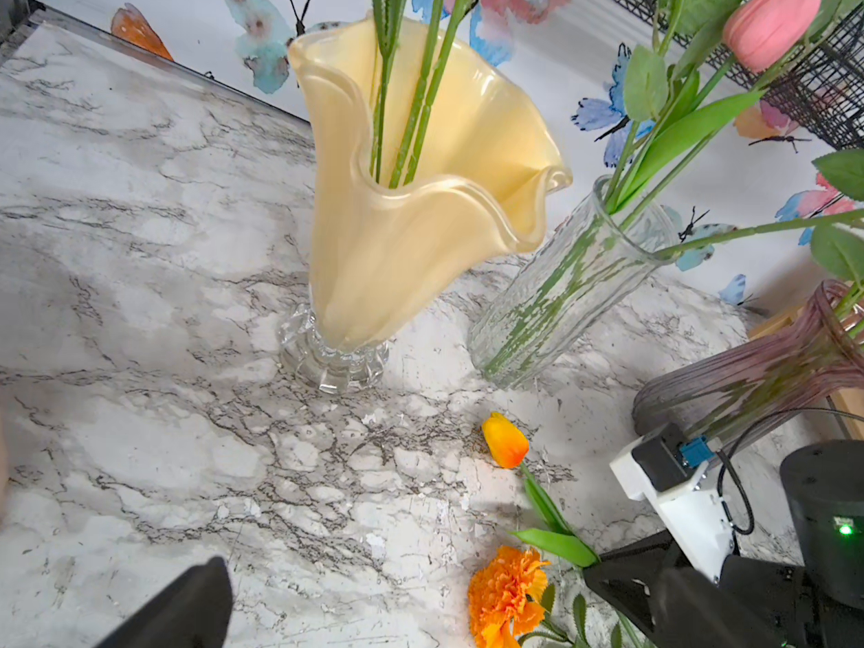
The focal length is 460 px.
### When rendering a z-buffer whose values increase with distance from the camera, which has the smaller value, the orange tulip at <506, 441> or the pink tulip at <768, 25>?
the pink tulip

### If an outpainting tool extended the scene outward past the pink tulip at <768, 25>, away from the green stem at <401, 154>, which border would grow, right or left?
right

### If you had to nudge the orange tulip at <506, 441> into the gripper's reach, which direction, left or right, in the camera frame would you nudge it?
left

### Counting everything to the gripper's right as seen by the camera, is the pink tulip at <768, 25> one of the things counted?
yes

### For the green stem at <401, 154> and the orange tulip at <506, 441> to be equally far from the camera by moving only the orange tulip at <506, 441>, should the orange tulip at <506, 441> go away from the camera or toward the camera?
toward the camera

